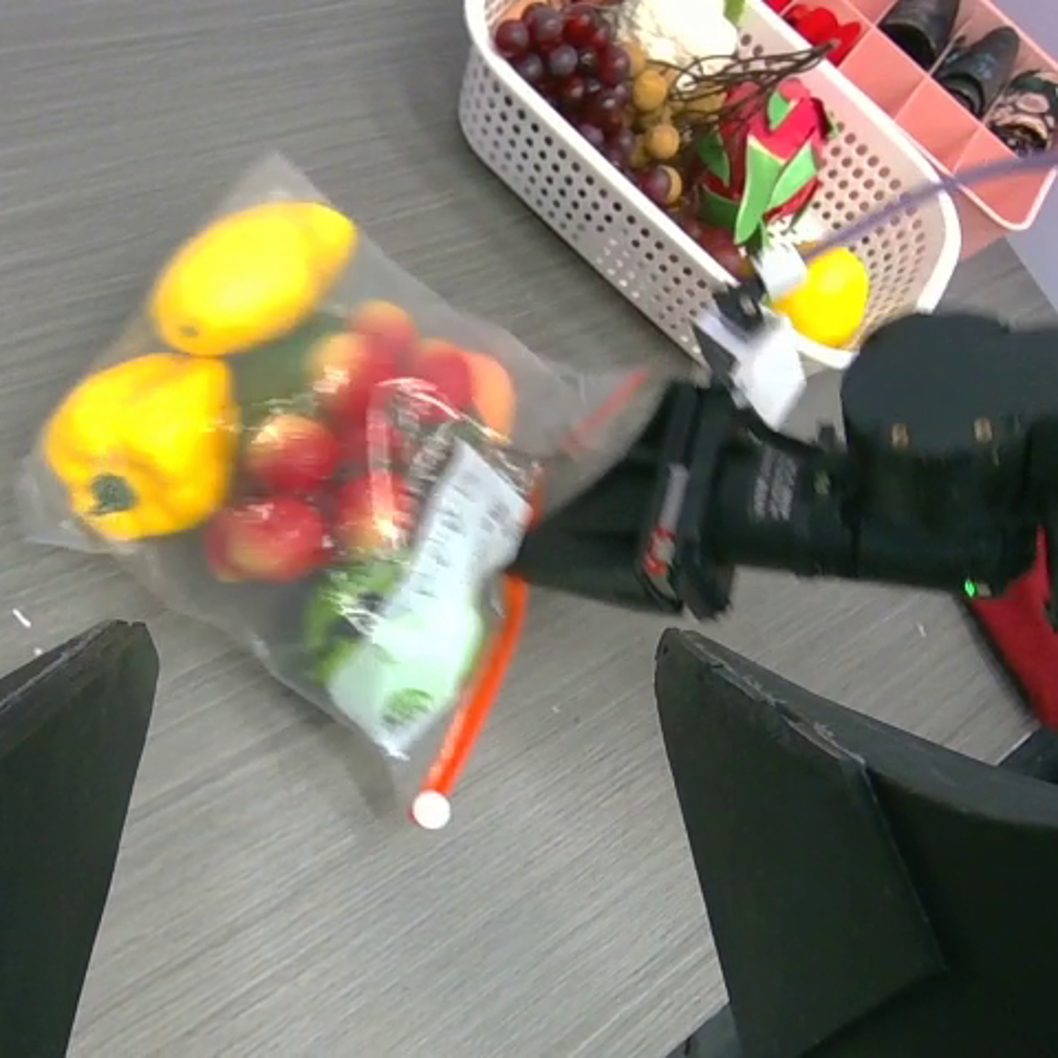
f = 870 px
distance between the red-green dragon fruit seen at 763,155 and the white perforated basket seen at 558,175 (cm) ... 13.7
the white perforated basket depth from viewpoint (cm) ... 53.3
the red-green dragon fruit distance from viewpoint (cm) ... 54.9
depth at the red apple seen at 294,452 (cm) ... 37.7
